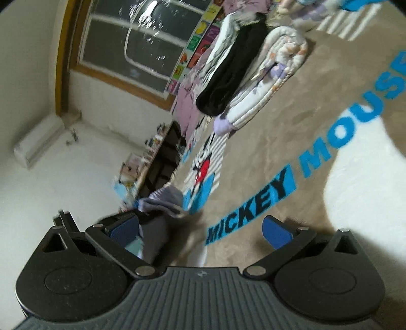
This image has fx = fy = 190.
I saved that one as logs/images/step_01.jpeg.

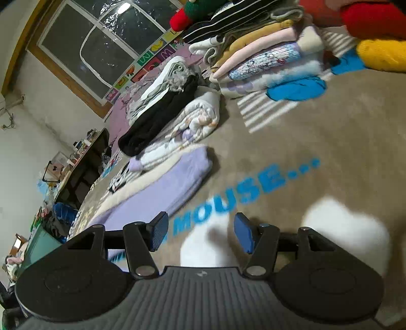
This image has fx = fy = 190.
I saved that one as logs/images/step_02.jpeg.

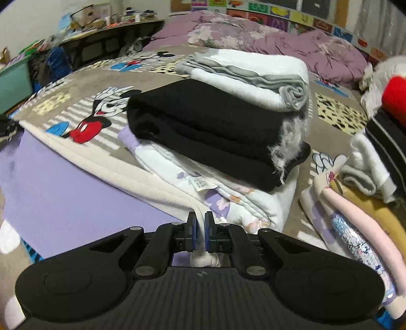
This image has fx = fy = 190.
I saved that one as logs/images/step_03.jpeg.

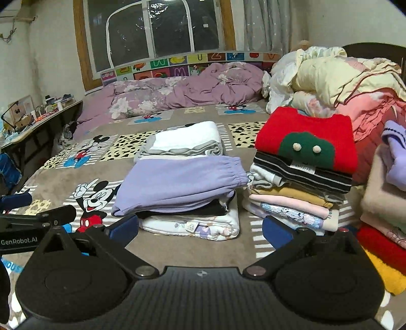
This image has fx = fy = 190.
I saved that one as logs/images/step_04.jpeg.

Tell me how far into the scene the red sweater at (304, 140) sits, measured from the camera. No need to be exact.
~0.3 m
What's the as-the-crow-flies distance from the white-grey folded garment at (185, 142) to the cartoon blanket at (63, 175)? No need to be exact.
~0.6 m
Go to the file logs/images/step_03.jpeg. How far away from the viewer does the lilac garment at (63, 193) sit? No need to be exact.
~0.2 m
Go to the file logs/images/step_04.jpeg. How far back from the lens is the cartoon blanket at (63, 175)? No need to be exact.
~0.7 m
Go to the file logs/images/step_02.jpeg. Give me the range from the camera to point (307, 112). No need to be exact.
~0.2 m
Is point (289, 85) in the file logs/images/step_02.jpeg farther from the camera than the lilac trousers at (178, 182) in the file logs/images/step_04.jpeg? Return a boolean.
False
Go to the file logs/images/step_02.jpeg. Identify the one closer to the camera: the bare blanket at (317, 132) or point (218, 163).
The bare blanket at (317, 132)
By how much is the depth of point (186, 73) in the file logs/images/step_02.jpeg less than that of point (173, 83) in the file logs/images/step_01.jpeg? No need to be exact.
1.4 m
